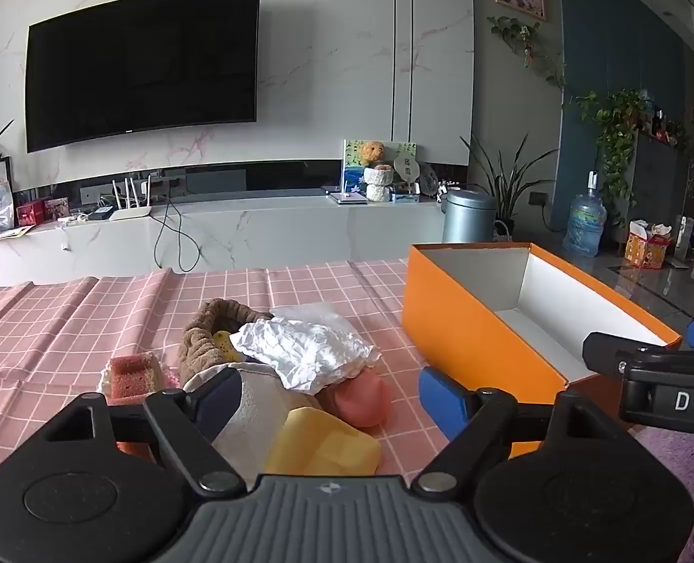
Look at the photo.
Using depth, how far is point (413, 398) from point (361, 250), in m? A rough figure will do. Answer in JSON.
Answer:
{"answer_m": 1.45}
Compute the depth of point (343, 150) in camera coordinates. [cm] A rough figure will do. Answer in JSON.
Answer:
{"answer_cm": 184}
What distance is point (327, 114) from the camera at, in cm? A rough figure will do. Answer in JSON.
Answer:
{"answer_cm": 174}
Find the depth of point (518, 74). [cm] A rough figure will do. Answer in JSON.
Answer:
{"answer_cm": 188}
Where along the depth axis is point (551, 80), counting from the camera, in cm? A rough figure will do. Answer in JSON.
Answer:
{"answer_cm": 193}
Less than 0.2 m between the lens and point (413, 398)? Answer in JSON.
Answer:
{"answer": false}
